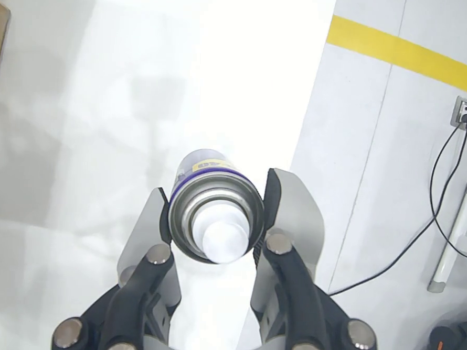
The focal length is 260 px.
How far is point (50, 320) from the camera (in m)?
0.29
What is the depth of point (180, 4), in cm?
24.0
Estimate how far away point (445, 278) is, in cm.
97.8
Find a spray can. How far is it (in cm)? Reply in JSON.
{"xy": [215, 210], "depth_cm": 10.2}
